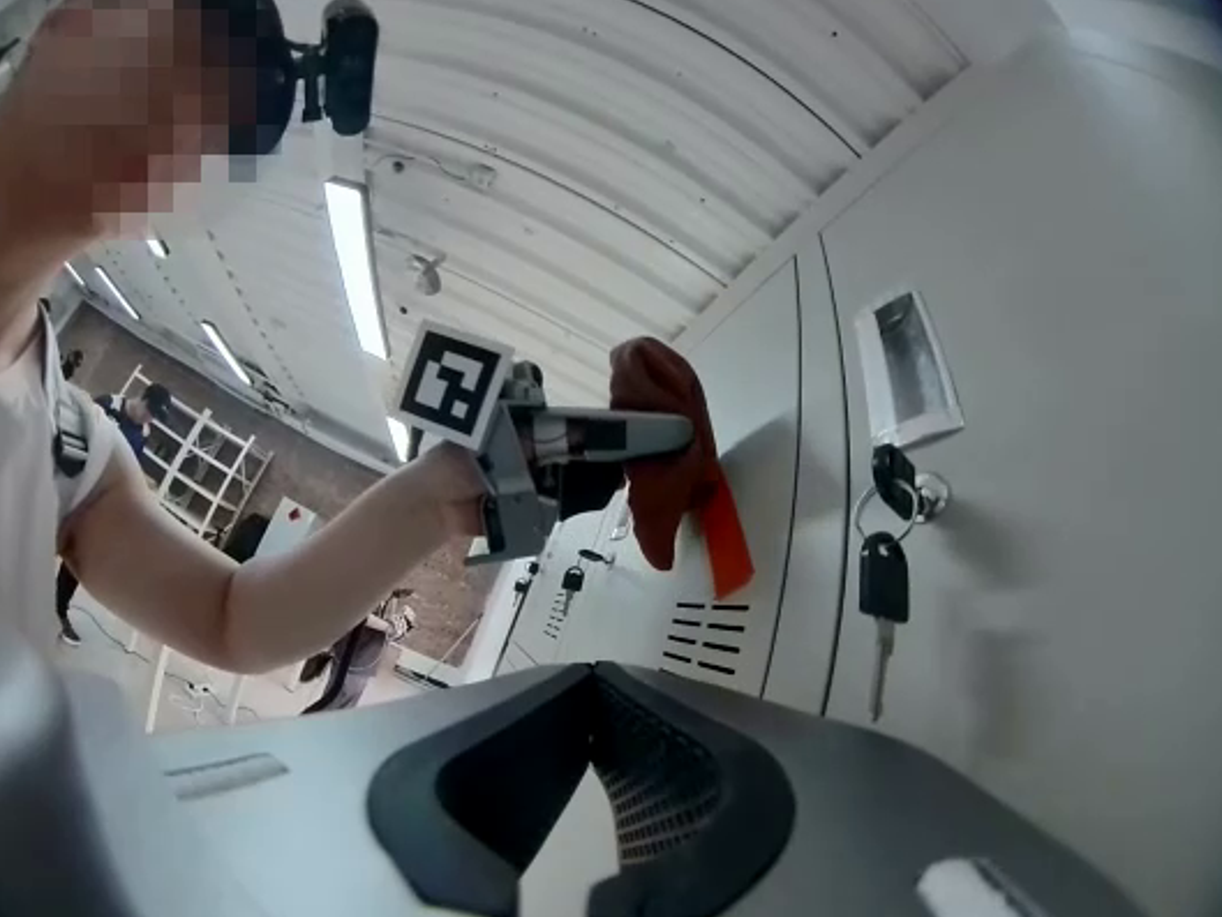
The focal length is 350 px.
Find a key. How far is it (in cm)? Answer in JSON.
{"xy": [883, 562], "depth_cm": 8.1}
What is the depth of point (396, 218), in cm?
140.9
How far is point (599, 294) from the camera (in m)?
1.580
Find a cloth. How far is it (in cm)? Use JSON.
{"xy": [652, 377], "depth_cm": 22.4}
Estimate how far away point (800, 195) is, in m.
0.863
